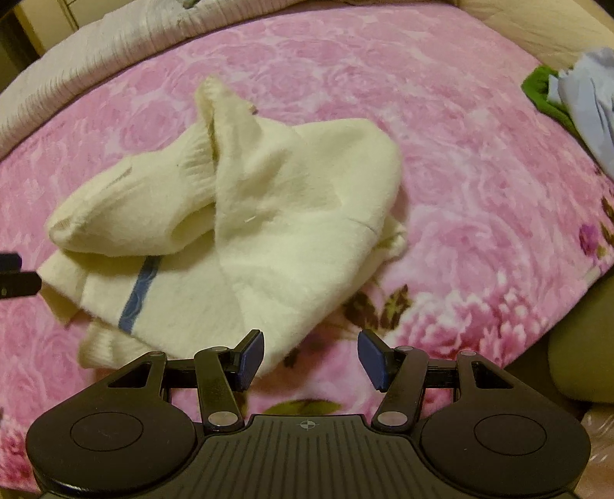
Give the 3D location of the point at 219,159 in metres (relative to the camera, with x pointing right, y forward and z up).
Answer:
(-0.076, 0.231, 0.079)

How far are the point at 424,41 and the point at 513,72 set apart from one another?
22.5cm

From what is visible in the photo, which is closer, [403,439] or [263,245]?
[403,439]

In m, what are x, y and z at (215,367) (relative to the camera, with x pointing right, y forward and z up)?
(-0.029, 0.080, -0.037)

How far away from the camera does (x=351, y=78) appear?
41.3 cm

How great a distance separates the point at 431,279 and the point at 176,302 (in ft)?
0.773

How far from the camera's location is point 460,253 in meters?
0.267

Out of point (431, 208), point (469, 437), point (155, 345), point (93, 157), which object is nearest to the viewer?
point (469, 437)

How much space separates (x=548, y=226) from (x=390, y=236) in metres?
0.240

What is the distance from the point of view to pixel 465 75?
0.416 metres

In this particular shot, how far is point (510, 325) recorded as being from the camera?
232 mm

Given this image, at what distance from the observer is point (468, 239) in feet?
0.897

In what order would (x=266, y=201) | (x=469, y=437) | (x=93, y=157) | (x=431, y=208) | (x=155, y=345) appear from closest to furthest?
(x=469, y=437)
(x=155, y=345)
(x=266, y=201)
(x=431, y=208)
(x=93, y=157)

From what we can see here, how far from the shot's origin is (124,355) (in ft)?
0.669

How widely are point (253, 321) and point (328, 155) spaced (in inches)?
6.56

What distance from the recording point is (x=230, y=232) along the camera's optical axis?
23.5cm

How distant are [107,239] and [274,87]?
0.358 m

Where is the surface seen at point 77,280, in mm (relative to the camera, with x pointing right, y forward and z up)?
(-210, 196, -25)

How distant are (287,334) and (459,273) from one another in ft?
0.606

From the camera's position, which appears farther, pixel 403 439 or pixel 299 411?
pixel 299 411

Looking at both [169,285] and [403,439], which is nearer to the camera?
[403,439]

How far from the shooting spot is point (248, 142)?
0.245 m

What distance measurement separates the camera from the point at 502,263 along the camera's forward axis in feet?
0.848
